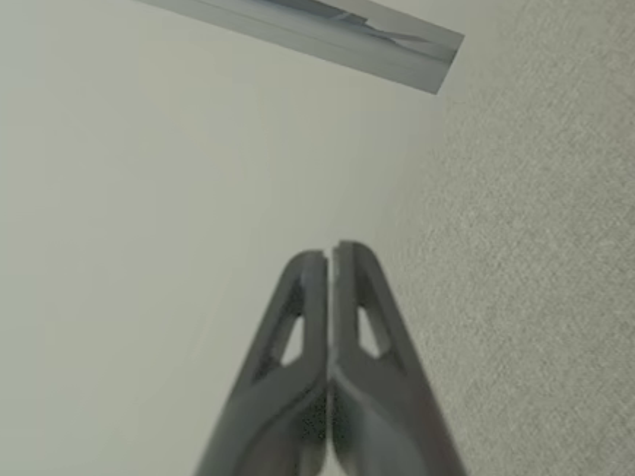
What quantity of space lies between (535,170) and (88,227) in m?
0.653

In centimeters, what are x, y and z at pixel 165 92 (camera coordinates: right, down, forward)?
(-16.1, -15.3, 75.6)

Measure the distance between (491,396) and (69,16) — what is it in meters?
0.597

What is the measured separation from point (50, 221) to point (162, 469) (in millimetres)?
448

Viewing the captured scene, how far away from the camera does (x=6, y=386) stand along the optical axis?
0.967 metres

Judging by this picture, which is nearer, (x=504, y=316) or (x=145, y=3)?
(x=504, y=316)

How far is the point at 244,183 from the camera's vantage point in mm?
821

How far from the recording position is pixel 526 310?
0.891ft

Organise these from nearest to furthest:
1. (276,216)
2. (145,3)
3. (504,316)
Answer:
(504,316)
(145,3)
(276,216)

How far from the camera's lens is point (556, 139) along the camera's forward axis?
0.283m

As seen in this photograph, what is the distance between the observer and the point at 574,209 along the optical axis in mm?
258

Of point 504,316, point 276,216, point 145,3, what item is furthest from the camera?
point 276,216

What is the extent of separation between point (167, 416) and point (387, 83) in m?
0.566

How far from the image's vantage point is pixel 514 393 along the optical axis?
266mm

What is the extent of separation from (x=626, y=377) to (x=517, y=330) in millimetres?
63

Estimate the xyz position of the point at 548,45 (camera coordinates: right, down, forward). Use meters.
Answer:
(0.102, -0.085, 0.314)

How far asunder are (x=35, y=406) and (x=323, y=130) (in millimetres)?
560

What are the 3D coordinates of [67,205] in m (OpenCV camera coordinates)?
(-0.285, -0.038, 0.823)

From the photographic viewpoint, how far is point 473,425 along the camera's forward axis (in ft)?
0.944

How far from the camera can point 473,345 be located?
11.91 inches

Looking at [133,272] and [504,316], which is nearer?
[504,316]

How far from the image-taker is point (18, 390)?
0.975 m
